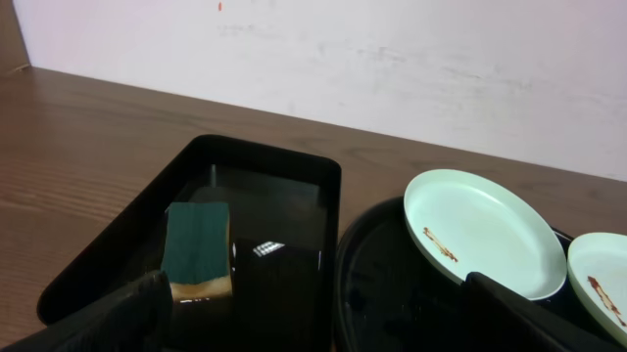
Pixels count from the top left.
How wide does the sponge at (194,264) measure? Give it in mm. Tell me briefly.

A grasp on the sponge at (194,264) requires a jaw opening of about 48 millimeters.

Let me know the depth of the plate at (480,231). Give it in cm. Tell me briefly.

The z-distance from the camera to the plate at (480,231) is 37.7 centimeters.

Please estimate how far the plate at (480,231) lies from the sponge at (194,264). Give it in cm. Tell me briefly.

The plate at (480,231) and the sponge at (194,264) are 31.8 centimeters apart.

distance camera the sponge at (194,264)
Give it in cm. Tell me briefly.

The camera is separated from the sponge at (194,264) by 24.8 centimeters.

